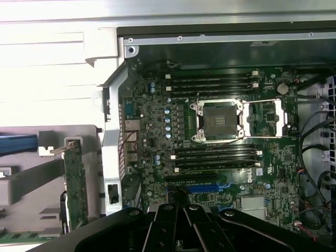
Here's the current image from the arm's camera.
What's the depth to the surface at (125, 138)? Answer: 32.8 centimetres
Range to the gpu at (77, 185)? Answer: 32.1 centimetres
Not the pixel distance, the real one: how far is the surface at (255, 144) from the gpu at (77, 185)? Answer: 30.3 centimetres
For the log: distance between the surface at (57, 63) and the surface at (125, 138)? Answer: 19.4 centimetres
How far into the scene is the surface at (281, 199), counting from the camera? Answer: 37.0 centimetres
distance from camera to the surface at (139, 163)? Answer: 35.9 centimetres
